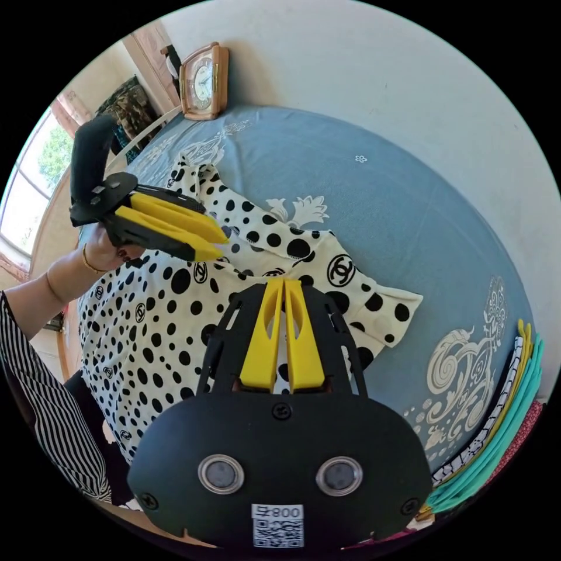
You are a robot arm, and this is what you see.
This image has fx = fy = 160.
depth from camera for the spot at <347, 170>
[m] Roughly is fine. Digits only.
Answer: 0.26
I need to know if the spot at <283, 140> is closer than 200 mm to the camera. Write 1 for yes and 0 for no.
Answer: 0
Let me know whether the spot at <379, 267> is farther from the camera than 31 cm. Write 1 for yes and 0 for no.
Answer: 0
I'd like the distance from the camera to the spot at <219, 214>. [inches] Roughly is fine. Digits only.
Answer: 11
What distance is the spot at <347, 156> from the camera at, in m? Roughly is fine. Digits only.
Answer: 0.27
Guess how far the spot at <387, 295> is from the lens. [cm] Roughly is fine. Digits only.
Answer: 18
